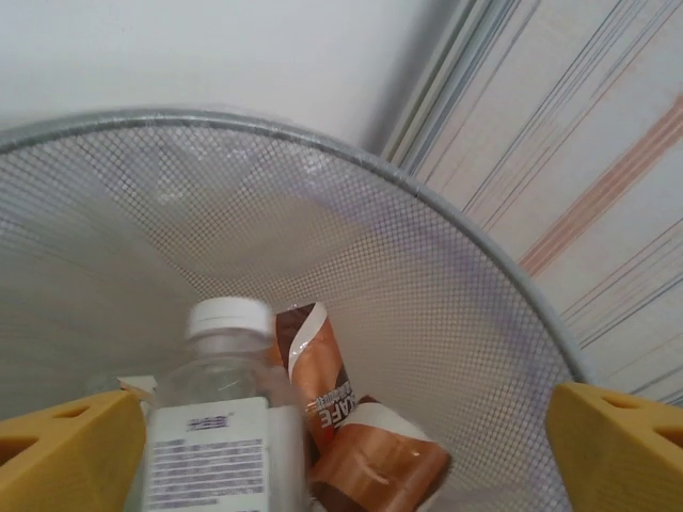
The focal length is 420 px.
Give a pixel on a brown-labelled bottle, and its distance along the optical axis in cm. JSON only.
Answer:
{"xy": [356, 448], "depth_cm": 20.3}

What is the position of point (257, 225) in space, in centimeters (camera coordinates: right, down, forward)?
(-4.6, -1.6, 24.1)

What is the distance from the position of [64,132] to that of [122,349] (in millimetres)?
146

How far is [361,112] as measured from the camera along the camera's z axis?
635 mm

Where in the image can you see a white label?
[220,411]

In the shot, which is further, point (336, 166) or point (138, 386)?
point (138, 386)

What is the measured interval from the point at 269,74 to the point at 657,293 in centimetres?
50.5

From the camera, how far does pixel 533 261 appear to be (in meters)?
0.557

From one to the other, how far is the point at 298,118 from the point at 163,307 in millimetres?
372

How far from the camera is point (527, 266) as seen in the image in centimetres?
56.4

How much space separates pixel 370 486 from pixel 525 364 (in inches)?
3.62

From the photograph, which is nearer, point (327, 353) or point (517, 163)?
point (327, 353)

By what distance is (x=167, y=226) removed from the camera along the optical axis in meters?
0.220

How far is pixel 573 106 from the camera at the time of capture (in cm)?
46.9

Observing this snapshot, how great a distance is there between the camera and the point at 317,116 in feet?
1.895

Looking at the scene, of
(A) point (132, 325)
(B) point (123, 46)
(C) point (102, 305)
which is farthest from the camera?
(B) point (123, 46)

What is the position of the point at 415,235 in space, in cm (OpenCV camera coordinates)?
(4.4, -1.0, 23.3)

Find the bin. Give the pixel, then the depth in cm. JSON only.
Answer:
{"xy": [427, 267], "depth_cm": 23.5}

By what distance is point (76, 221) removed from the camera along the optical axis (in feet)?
0.597

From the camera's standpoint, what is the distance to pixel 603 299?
507 millimetres
